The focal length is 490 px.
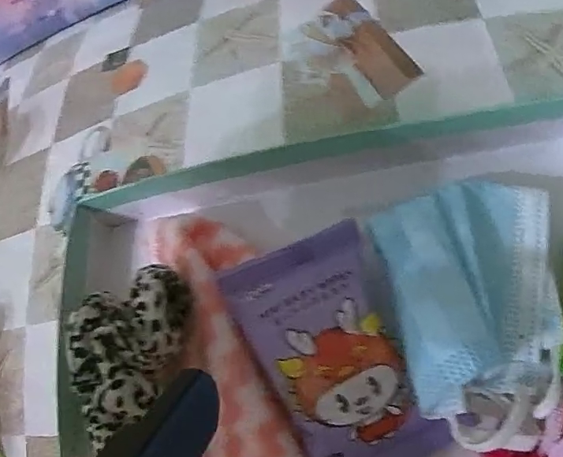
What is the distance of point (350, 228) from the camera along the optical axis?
20.3 cm

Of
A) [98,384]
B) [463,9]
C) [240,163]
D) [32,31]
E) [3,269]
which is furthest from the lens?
[32,31]

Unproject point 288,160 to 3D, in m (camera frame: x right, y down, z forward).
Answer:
(0.003, -0.032, 0.230)

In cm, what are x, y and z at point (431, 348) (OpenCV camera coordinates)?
(5.0, 4.1, 15.5)

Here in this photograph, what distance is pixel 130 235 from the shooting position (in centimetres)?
26.7

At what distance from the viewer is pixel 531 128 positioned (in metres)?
0.203

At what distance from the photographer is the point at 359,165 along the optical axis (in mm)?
230

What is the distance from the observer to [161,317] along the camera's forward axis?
186 mm

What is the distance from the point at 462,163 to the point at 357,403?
0.403 ft

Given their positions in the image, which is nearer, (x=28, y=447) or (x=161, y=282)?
(x=161, y=282)

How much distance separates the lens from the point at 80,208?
0.832ft

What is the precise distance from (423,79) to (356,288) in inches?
5.22

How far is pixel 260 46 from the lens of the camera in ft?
0.988

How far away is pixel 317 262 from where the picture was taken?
19.8 cm

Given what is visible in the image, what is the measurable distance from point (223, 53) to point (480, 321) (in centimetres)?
24.2

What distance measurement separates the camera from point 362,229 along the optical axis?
22.1cm

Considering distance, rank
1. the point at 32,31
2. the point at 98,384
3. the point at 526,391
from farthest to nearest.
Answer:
1. the point at 32,31
2. the point at 98,384
3. the point at 526,391

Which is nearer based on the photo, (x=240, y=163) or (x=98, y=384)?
(x=98, y=384)

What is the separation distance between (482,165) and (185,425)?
0.181 m

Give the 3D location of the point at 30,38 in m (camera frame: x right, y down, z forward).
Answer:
(-0.270, -0.186, 0.423)

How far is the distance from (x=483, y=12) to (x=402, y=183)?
13.3 cm

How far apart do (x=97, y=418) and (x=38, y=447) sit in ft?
0.350

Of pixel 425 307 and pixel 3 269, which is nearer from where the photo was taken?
pixel 425 307
